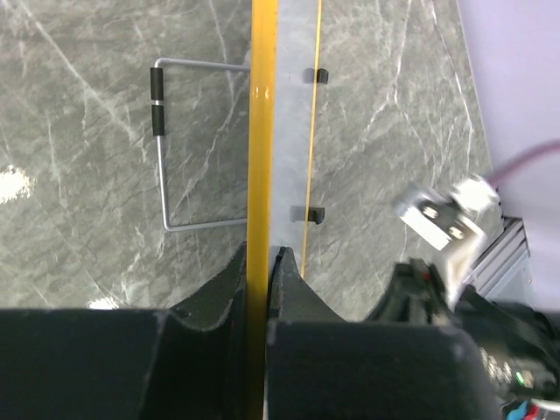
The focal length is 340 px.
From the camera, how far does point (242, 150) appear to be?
35.2cm

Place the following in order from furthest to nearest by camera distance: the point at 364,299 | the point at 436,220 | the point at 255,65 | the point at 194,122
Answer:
the point at 364,299, the point at 194,122, the point at 436,220, the point at 255,65

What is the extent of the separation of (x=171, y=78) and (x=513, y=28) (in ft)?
1.695

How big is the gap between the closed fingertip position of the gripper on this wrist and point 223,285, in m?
0.054

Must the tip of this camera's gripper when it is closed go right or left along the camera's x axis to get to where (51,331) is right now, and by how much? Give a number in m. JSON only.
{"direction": "left", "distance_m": 0.017}

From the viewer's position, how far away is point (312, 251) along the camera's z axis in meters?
0.411

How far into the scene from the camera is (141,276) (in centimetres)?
31.4

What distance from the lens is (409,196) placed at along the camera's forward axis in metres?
0.214

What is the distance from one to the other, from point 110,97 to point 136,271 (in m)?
0.154

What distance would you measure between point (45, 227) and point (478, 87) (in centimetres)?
62.6

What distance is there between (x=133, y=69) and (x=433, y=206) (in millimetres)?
265

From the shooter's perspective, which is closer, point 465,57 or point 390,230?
point 390,230

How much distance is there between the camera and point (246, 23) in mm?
341

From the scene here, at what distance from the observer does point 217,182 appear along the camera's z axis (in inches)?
13.47

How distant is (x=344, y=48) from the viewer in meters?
0.405

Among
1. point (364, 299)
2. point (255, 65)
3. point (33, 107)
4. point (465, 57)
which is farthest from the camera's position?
point (465, 57)

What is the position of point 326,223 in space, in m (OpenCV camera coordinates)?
(0.058, 0.014, 0.417)

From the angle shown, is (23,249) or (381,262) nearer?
(23,249)

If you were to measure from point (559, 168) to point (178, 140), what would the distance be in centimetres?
60.6

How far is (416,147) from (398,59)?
4.82 inches

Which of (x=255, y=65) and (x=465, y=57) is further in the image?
(x=465, y=57)

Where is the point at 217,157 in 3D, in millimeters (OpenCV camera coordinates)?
(-61, -54, 340)

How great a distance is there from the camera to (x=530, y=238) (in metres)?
0.663

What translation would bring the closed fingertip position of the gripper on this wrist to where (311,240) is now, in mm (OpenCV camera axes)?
(45, 15, 258)

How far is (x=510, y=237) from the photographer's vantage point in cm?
64.3

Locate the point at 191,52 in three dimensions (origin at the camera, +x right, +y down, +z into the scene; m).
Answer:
(-0.082, -0.148, 0.317)

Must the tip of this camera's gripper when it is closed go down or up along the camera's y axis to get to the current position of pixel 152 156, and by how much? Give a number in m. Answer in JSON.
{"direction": "up", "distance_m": 0.068}
